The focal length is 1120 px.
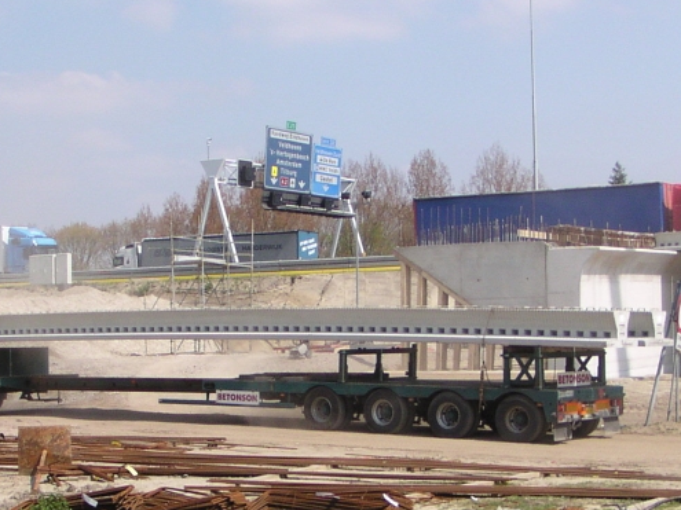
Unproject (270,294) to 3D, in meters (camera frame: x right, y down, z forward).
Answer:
(-2.82, 1.61, 44.63)

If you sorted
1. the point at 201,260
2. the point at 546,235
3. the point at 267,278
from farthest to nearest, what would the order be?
the point at 267,278 > the point at 201,260 > the point at 546,235

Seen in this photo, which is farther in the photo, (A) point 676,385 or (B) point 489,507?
(A) point 676,385

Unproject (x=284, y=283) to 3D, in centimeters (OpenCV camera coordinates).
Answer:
(-230, 118, 4526)

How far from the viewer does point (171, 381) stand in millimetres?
22593

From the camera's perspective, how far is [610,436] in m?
20.3

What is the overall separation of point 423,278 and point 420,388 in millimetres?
13117

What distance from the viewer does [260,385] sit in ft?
70.6

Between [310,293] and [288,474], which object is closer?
[288,474]

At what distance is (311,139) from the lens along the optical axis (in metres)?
43.7

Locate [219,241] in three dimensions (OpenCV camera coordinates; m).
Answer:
(-5.43, -0.61, 49.94)

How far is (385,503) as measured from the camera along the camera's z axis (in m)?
11.4

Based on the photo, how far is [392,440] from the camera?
63.0 ft

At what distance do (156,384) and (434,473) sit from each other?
375 inches

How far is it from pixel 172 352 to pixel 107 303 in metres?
9.98

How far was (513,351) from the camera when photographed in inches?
773

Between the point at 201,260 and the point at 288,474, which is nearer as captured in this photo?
the point at 288,474

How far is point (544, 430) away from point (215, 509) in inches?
342

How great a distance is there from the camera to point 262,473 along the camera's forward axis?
14313 mm

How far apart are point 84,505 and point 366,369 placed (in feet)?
40.8

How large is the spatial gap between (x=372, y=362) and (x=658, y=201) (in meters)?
19.5

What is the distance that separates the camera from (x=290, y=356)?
34.1 m

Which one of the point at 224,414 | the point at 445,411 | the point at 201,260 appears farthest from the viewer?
the point at 201,260
